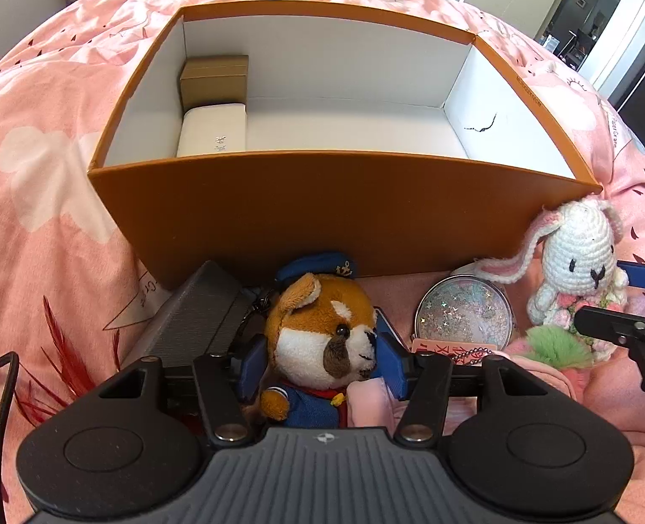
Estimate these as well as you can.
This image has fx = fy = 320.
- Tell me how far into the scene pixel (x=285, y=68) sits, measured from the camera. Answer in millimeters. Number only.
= 270
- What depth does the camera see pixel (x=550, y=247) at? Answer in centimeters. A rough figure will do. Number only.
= 16
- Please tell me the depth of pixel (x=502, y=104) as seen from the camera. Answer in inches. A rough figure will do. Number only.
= 9
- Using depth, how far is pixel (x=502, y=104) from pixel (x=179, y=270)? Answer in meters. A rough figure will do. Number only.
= 0.31
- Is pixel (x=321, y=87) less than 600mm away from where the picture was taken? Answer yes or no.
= yes
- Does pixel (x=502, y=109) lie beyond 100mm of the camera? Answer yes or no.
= yes
